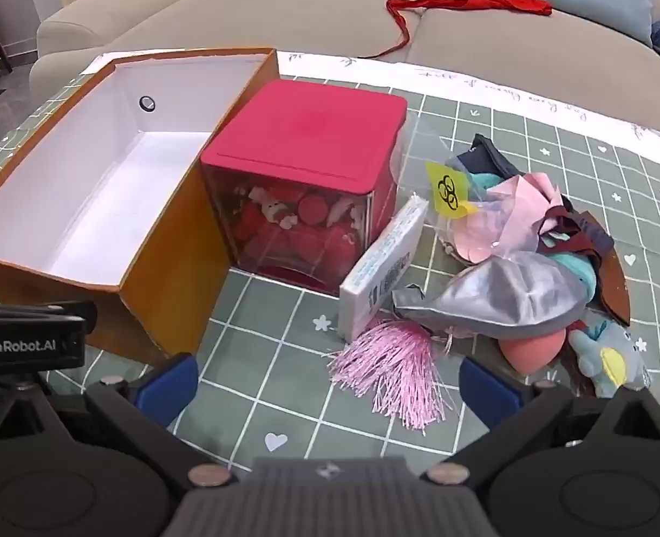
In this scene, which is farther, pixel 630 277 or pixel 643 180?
pixel 643 180

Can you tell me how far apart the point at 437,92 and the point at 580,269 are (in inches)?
13.85

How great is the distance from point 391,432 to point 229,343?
140 mm

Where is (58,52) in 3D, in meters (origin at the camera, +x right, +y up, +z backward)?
(-0.756, 0.597, -0.821)

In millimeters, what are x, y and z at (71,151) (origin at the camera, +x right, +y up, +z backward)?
(-286, 127, -369)

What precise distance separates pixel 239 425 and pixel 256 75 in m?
0.291

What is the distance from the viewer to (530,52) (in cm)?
61.5

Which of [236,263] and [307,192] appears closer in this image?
[307,192]

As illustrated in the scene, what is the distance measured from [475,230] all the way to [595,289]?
115 millimetres

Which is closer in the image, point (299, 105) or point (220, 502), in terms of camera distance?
point (220, 502)

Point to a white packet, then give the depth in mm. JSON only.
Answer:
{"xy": [383, 271], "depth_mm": 269}

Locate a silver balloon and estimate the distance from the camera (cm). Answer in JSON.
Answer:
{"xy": [494, 298], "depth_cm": 25.6}

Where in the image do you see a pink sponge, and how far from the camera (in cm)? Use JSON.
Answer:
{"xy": [534, 349], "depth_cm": 25.3}

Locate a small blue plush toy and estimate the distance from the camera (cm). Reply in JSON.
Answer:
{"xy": [602, 357], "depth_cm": 24.0}

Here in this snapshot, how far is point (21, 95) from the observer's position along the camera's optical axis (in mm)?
1639

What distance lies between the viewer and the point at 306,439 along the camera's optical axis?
0.262m

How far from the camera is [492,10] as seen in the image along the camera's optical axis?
0.717 meters

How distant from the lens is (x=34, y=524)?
0.036 meters

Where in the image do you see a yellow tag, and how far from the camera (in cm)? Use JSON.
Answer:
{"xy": [448, 192], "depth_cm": 30.5}

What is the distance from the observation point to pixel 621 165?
1.414 ft

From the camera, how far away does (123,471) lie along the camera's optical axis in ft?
0.173

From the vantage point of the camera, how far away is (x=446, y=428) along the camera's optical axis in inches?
10.27
